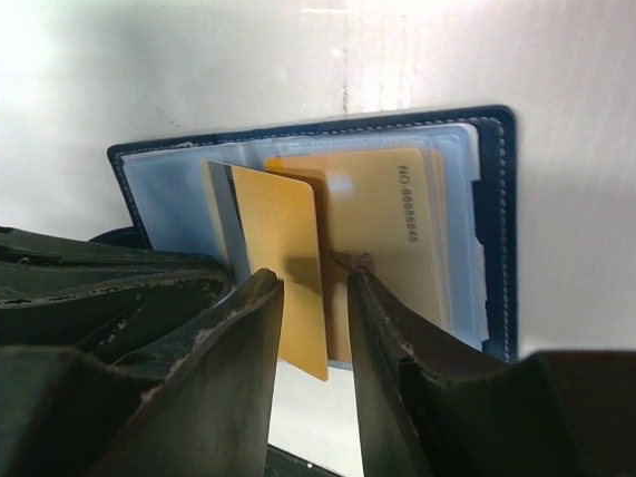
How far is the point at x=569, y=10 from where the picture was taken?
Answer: 10.0 cm
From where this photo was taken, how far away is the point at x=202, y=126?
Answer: 16.3 cm
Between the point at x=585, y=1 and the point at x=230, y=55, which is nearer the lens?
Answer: the point at x=585, y=1
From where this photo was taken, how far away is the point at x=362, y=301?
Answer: 11.5 cm
